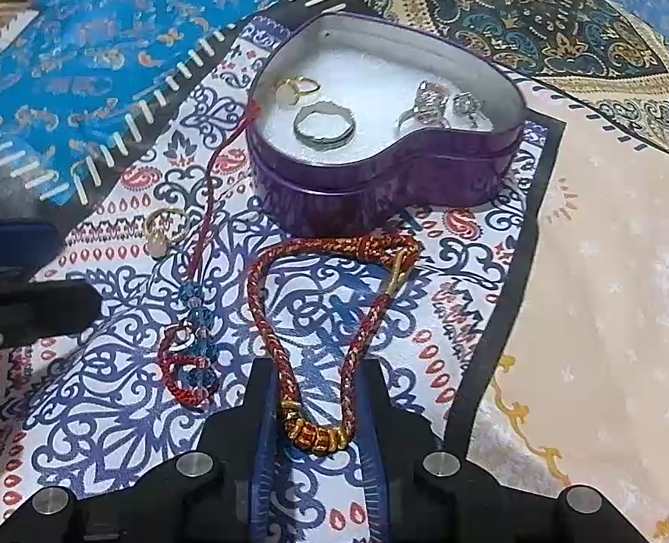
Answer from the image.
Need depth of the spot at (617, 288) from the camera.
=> 155 millimetres.
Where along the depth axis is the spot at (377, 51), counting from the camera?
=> 183 millimetres.
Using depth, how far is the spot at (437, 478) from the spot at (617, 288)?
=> 124 millimetres.
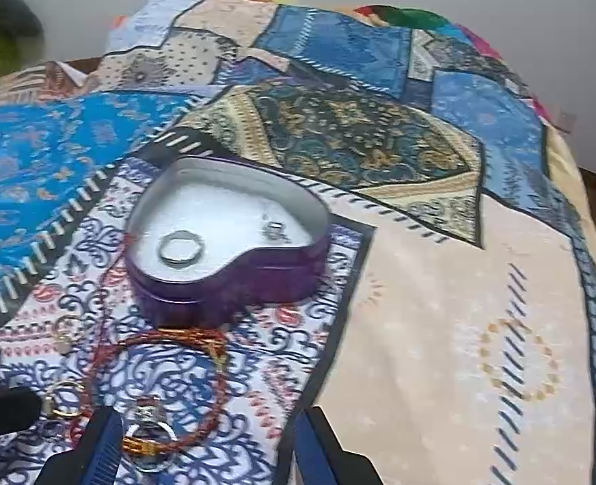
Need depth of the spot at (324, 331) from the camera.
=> 187 millimetres.
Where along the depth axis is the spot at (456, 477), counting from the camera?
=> 152 millimetres.
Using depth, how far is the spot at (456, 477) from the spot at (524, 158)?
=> 544 millimetres.
